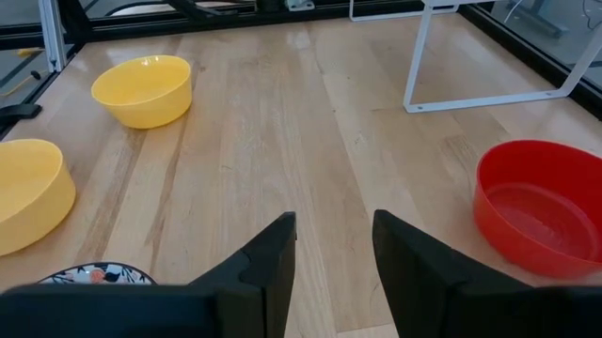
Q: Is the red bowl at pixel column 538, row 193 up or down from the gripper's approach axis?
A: down
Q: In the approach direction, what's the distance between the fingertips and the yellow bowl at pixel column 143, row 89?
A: roughly 348 millimeters
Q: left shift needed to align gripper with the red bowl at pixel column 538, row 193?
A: no
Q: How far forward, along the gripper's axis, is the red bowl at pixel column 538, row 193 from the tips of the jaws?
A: roughly 161 millimeters
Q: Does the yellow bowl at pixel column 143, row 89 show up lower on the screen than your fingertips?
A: no
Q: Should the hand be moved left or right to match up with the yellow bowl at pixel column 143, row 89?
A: left
